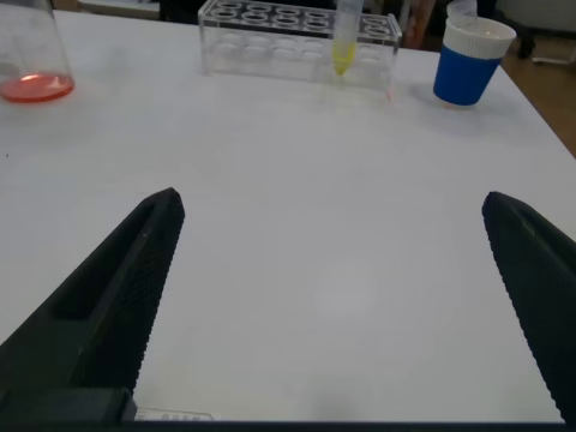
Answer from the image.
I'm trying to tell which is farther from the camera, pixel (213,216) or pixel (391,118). pixel (391,118)
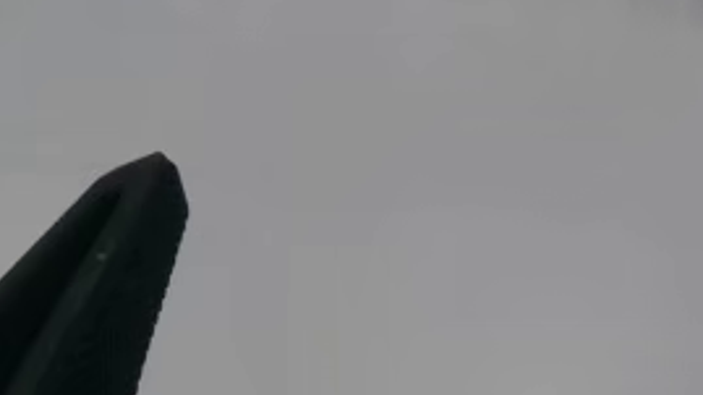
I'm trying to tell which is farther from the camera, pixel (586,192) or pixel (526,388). pixel (586,192)
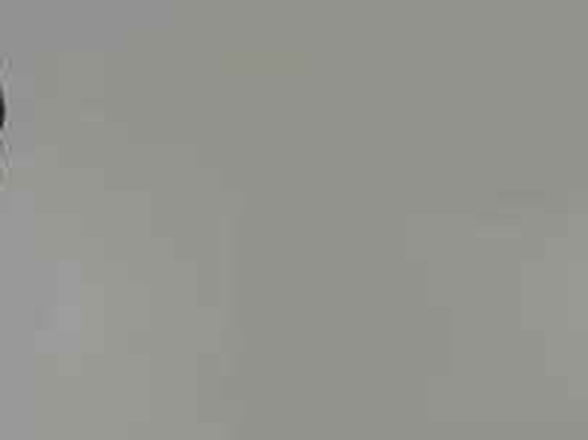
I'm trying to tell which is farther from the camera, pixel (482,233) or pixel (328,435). pixel (482,233)
